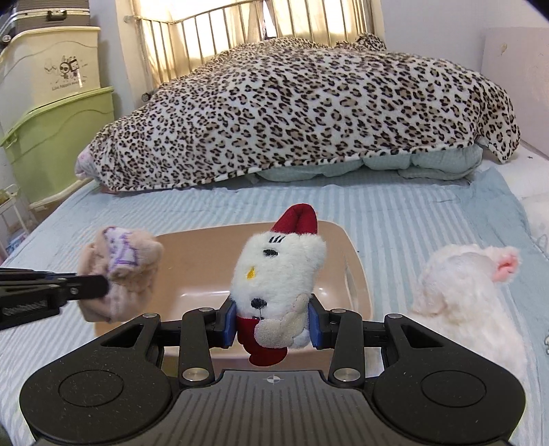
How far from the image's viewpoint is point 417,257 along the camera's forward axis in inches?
15.52

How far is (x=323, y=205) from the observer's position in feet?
1.91

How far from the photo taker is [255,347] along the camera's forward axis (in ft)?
0.38

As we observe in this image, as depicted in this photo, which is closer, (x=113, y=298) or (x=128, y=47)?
(x=113, y=298)

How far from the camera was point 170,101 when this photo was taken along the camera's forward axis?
27.32 inches

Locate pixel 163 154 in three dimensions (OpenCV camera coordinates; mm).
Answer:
(-329, -261, 699)

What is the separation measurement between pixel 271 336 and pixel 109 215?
0.79 meters

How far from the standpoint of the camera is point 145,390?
0.05 metres

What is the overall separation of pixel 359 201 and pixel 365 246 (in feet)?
0.55

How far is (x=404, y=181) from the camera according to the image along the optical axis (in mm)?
614

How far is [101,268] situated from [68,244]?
618mm

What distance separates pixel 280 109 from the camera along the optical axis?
1.853ft

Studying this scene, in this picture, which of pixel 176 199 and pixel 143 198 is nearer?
pixel 176 199

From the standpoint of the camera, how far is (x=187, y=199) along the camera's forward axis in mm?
691

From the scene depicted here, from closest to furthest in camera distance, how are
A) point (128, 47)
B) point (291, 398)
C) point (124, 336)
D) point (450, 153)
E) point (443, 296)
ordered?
point (291, 398) → point (124, 336) → point (443, 296) → point (450, 153) → point (128, 47)

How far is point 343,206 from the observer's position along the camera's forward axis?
56.4cm

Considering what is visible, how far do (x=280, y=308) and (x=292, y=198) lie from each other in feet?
1.72

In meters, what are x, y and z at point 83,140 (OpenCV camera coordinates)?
(-0.977, -0.519, 0.984)

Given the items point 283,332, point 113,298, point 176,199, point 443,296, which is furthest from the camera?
point 176,199

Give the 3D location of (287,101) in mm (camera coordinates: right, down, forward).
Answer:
(36, -338, 555)

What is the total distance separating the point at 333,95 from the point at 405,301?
47.2 cm

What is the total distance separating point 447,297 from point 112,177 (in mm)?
963

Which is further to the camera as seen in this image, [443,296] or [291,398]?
[443,296]
